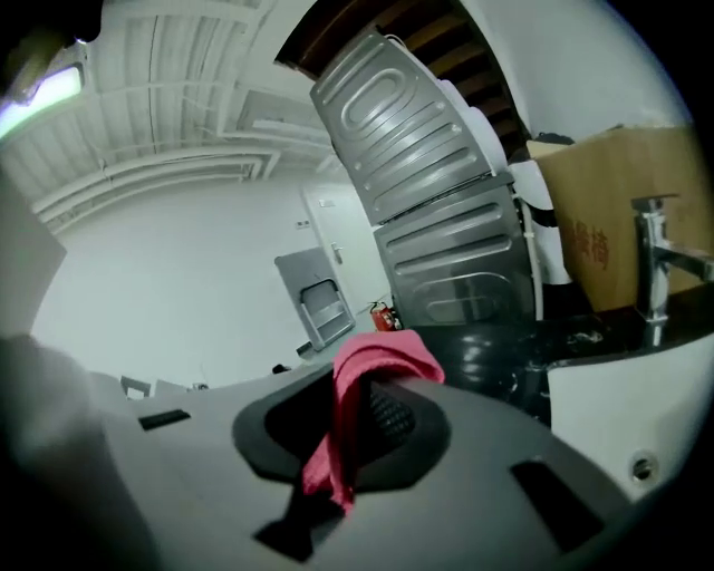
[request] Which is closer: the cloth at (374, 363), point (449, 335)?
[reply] The cloth at (374, 363) is nearer.
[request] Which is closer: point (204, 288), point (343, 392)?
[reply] Point (343, 392) is nearer.
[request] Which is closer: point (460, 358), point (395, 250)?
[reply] Point (460, 358) is nearer.
